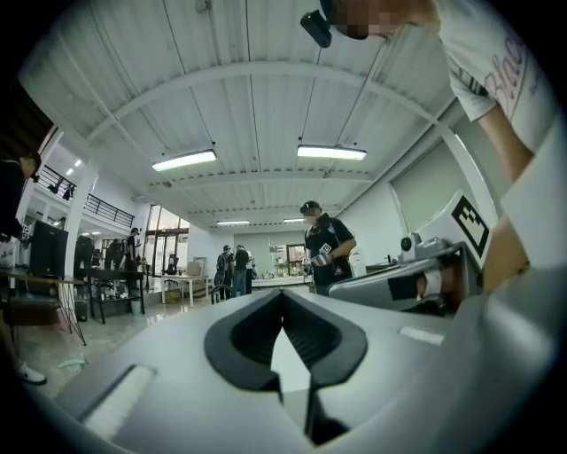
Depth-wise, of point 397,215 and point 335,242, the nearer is point 335,242.
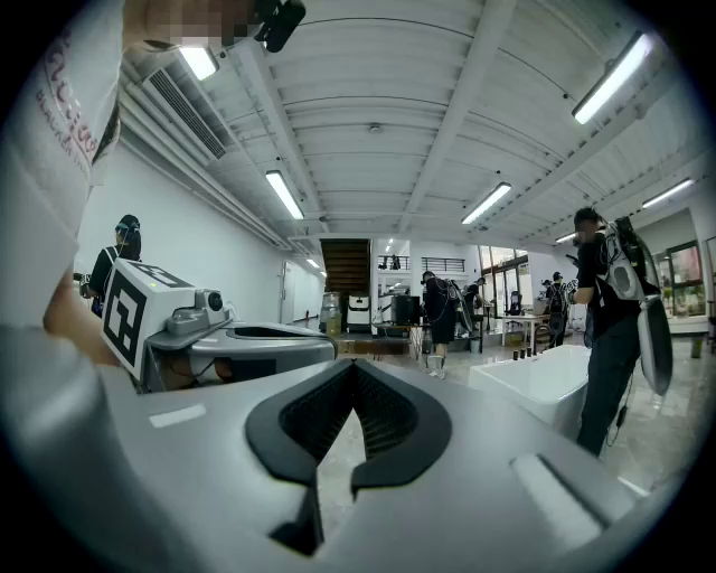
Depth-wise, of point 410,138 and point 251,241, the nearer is point 410,138.
